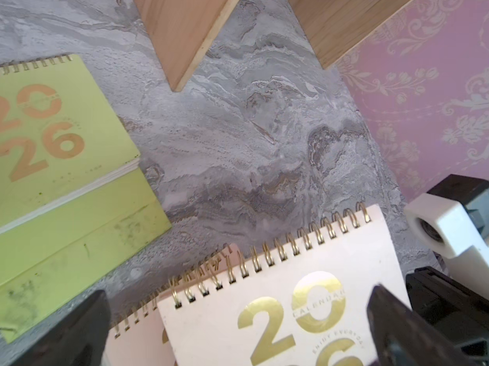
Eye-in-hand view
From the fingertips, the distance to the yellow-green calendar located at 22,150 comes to 26 cm.
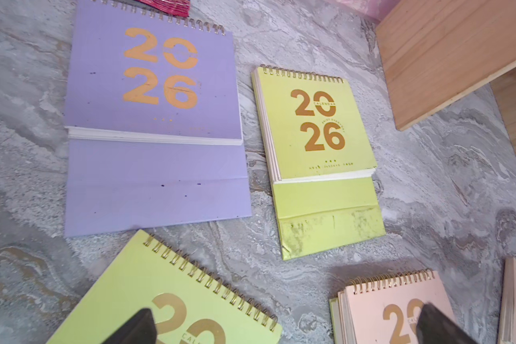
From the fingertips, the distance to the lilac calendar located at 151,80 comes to 25 cm.
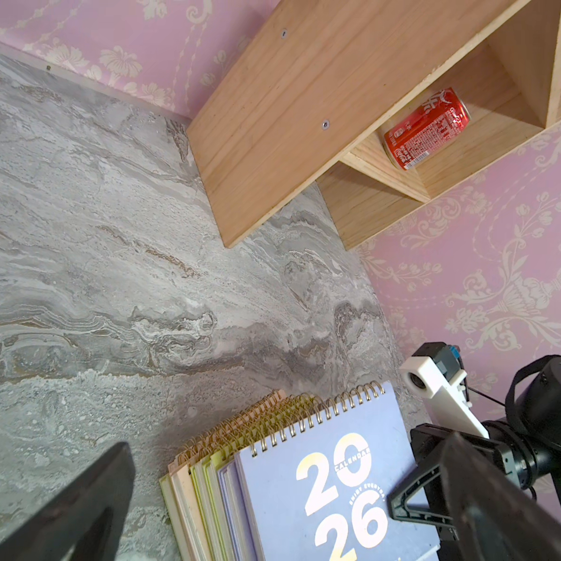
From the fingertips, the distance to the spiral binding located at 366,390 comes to 21 cm.
